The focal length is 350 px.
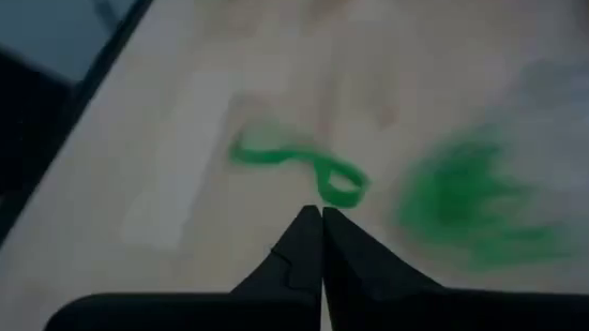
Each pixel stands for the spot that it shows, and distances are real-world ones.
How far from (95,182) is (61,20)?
20.7cm

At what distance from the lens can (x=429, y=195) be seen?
224 mm

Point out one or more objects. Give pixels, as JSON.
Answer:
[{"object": "green loose band", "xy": [322, 170]}]

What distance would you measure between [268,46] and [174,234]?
177mm

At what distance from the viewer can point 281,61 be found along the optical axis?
0.955ft

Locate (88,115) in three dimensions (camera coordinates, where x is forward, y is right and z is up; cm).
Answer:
(27.3, -16.6, 4.1)

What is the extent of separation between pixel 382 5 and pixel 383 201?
0.648ft

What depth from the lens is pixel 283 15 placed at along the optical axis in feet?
1.052

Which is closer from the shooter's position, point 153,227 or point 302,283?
point 302,283

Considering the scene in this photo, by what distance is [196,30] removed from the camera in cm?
31.7

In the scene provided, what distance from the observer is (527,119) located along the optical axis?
250 mm

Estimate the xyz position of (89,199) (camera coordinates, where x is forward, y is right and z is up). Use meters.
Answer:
(0.234, -0.142, -0.024)

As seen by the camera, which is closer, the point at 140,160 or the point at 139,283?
the point at 139,283

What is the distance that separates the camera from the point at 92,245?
21.7 cm

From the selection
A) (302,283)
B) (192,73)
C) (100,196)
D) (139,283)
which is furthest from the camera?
(192,73)

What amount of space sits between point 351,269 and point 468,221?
17.7 cm

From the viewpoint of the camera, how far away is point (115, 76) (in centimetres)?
29.3

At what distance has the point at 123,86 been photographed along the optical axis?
28.6 centimetres
